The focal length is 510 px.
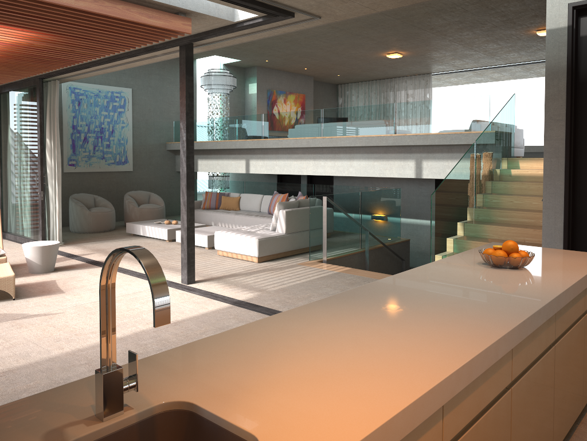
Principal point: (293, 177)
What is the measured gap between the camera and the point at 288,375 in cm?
152

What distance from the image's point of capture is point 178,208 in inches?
543

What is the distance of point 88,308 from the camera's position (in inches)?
209

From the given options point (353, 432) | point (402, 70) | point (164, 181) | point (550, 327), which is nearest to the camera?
point (353, 432)

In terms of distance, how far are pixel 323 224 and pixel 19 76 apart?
16.5ft

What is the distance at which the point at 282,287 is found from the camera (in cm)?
609

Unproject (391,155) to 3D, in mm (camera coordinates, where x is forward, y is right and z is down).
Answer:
(9259, 1786, -402)

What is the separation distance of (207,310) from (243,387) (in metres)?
3.95

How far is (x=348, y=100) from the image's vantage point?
18.5 metres

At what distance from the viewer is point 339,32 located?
36.4ft

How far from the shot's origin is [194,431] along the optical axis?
1340mm

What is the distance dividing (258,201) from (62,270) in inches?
182

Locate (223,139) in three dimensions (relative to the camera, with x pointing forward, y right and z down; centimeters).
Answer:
(1222, -169, -92)

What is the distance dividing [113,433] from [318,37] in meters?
11.0

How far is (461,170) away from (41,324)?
5.13 m

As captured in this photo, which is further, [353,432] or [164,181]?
[164,181]

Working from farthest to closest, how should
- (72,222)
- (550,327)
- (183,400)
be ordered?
(72,222), (550,327), (183,400)

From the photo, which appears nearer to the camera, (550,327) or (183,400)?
(183,400)

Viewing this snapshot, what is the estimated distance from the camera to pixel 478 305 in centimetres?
223

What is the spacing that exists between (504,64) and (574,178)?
11171 millimetres

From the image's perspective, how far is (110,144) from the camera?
1224cm

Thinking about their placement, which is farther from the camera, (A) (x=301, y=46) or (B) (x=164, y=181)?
(B) (x=164, y=181)

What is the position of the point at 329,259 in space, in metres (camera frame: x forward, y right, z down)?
(7.85, 0.55, 1.26)
